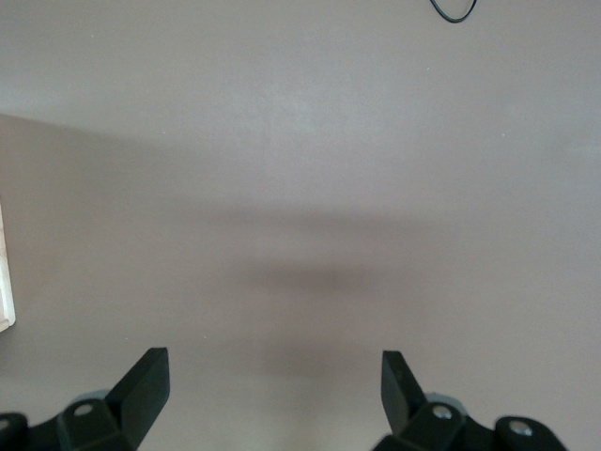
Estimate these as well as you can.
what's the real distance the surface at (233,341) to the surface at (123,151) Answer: 33.8 cm
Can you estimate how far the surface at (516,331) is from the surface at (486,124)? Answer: 33.1 cm
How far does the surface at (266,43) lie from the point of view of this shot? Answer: 52.9 cm
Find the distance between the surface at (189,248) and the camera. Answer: 57.9 cm
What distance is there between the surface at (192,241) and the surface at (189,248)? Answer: 1.2 cm
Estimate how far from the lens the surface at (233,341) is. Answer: 60.5 cm
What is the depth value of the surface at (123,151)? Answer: 55.2 cm
